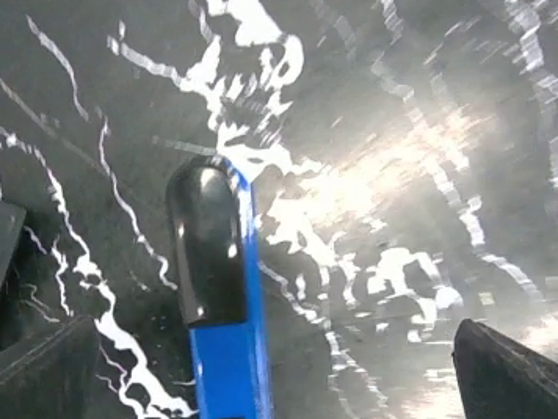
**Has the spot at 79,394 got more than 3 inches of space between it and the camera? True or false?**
true

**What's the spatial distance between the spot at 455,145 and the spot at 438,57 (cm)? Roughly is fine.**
That's roughly 4 centimetres.

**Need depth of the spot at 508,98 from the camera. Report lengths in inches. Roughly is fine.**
I'd estimate 12 inches.

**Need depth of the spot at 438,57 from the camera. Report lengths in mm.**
Its depth is about 300 millimetres.

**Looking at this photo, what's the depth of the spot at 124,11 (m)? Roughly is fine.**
I'd estimate 0.30 metres.

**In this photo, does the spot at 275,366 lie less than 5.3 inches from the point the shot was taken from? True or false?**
false

